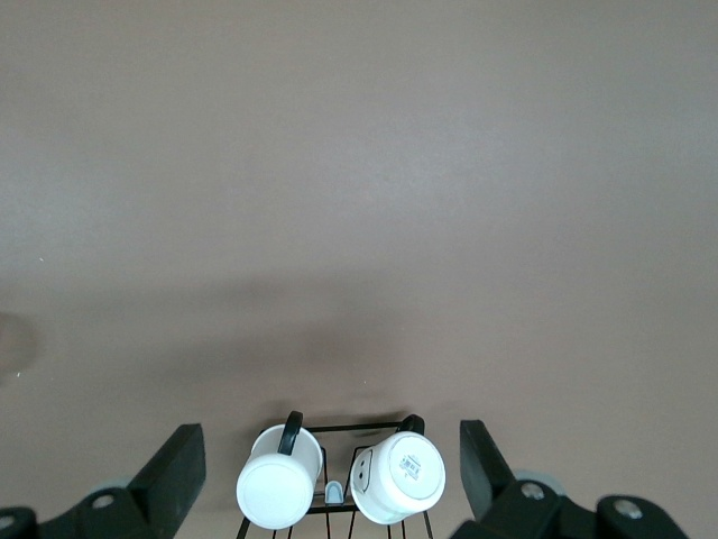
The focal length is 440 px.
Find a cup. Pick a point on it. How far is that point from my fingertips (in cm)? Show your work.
Where the fingertips would meet: pixel (333, 429), depth ~ 16.4 cm
Cup: pixel (281, 472), depth ~ 47.6 cm
Forward = object depth - fingertip depth = 47.6 - 16.4 = 31.2 cm
Right of the fingertips ~ -7.8 cm
Down from the fingertips ~ 16.1 cm
Straight-line distance = sqrt(forward**2 + right**2 + down**2) = sqrt(31.2**2 + (-7.8)**2 + 16.1**2) = 36.0 cm
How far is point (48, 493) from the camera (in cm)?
63.8
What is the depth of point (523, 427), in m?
0.635
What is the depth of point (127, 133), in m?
0.570
